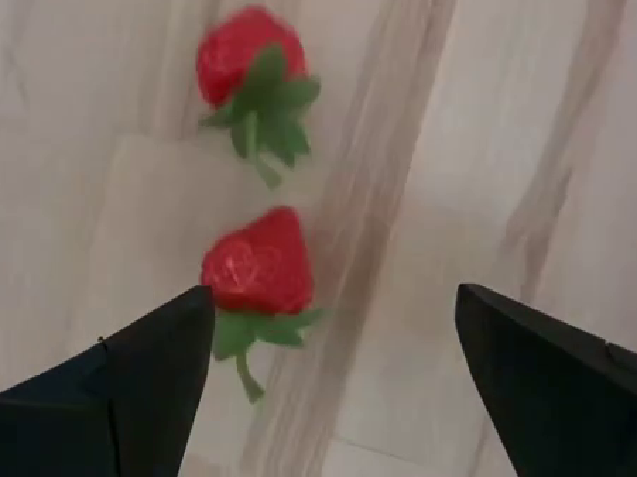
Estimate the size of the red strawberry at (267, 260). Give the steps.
Actual span: about 2.8 cm
Opposite edges: (204, 260), (307, 260)
Apparent span = 307 - 204 = 103 px
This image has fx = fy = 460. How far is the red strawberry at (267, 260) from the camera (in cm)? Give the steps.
Distance from the camera = focal length * actual span / apparent span = 460 * 2.8 / 103 = 12.5 cm
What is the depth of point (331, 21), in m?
0.14
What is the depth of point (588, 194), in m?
0.14
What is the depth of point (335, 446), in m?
0.15
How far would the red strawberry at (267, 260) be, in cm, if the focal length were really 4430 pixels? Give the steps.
Distance from the camera = focal length * actual span / apparent span = 4430 * 2.8 / 103 = 120.4 cm
